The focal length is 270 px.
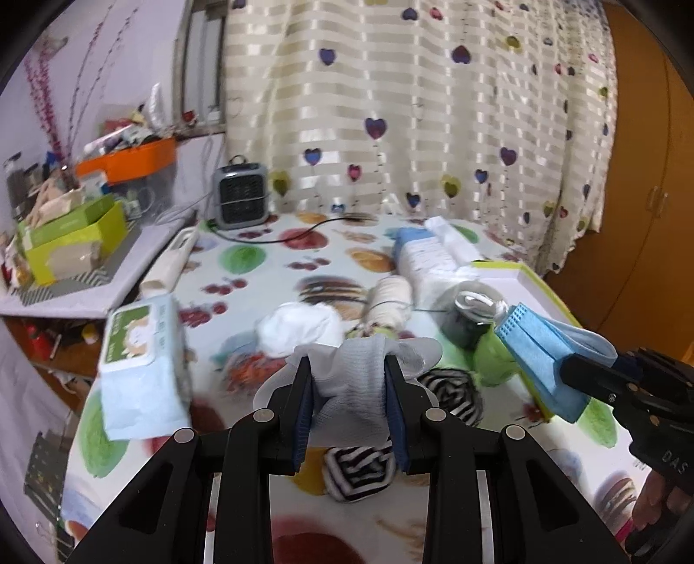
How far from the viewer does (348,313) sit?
0.338 meters

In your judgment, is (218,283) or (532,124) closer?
(218,283)

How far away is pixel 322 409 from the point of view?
109 millimetres

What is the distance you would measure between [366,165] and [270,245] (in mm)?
385

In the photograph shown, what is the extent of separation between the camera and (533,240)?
879mm

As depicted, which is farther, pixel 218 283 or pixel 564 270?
pixel 564 270

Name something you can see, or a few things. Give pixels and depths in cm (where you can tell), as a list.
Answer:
- mask [542,356]: 11.4 cm
- cluttered side shelf [74,277]
- pale grey sock [351,382]: 10.3 cm
- cream roll [391,299]: 29.6 cm

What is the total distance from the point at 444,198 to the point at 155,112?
35.54 inches

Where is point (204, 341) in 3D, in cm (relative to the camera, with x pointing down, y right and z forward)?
(5.5, -16.5, 27.9)

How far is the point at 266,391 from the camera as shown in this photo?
5.09 inches

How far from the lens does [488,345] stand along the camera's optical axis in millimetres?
250

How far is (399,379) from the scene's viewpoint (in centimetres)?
9.7

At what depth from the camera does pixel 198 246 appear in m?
0.453

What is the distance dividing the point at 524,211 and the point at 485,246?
1.501ft

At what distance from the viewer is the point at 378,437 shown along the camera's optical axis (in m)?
0.113

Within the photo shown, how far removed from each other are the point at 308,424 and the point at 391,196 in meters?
0.750

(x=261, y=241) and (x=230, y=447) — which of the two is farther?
(x=261, y=241)

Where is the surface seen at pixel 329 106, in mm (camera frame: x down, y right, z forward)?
(-464, -41, 538)
